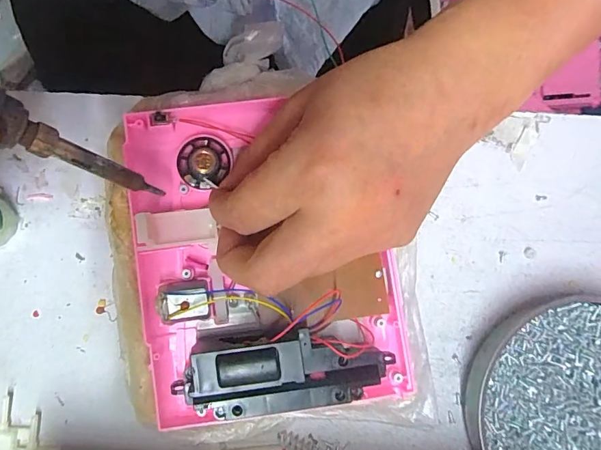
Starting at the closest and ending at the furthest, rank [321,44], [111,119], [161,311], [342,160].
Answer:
[342,160], [161,311], [111,119], [321,44]

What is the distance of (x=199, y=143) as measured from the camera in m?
0.22

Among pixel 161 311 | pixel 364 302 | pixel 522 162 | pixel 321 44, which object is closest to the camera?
pixel 161 311

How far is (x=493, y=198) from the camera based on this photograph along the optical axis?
0.29 meters

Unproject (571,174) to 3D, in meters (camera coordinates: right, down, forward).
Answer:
(0.174, -0.033, 0.299)

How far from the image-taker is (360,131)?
16.0 cm

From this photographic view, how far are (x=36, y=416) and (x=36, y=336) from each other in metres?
0.05

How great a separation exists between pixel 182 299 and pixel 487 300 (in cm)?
19.1

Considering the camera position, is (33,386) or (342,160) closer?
(342,160)

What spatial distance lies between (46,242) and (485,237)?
0.905 feet

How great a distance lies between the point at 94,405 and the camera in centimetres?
23.6

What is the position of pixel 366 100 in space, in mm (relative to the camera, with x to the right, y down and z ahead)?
(24, -48, 165)

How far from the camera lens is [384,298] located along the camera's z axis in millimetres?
229

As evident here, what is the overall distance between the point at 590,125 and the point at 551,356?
0.506 feet

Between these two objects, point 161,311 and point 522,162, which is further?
point 522,162

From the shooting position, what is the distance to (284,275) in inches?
6.74

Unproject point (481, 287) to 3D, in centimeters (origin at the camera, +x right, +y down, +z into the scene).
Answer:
(11.1, 3.9, 28.0)

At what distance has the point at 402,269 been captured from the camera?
0.770 feet

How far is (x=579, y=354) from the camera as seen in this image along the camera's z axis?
273 millimetres

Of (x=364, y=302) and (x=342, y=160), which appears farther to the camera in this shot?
(x=364, y=302)

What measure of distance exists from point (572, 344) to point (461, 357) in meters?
0.06

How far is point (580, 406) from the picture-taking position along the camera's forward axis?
27.1cm
